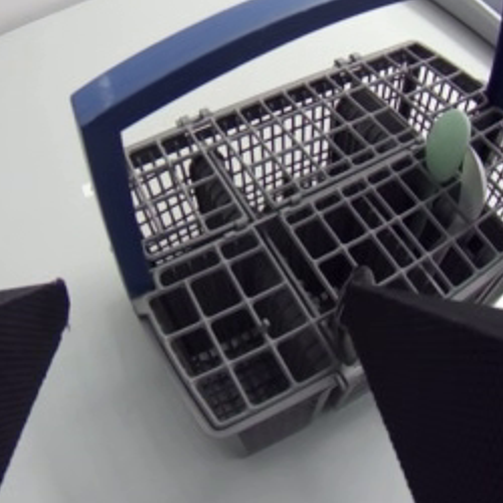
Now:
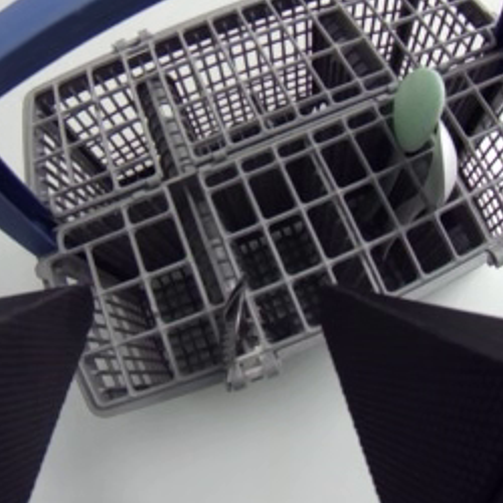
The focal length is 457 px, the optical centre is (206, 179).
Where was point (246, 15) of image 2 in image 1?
[291, 95]
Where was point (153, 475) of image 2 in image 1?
out of view
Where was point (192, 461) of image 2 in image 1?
out of view
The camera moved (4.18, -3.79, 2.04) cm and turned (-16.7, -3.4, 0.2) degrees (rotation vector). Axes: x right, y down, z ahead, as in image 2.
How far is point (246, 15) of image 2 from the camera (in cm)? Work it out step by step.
Match in image 1: (291, 95)
Lens distortion: too large to triangulate
Estimated depth ≈ 19.7 cm
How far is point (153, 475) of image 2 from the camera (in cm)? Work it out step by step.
Match in image 1: out of view, so can't triangulate
Estimated depth ≈ 23.0 cm
